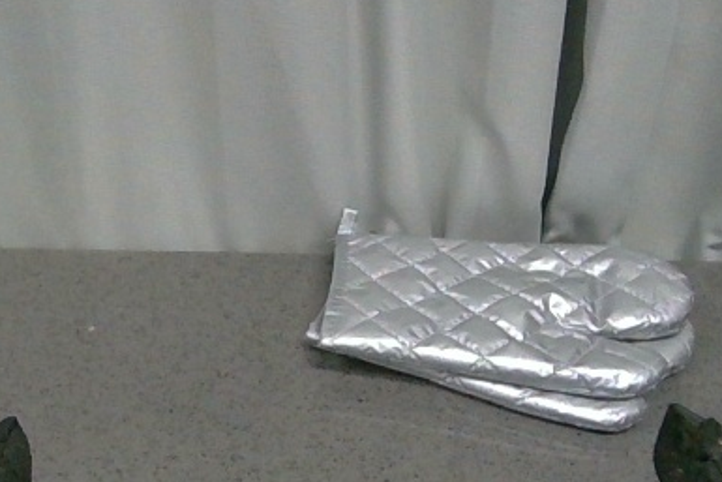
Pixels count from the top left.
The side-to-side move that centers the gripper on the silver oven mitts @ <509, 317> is six inches right.
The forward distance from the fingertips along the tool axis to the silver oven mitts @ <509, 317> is fourteen inches.
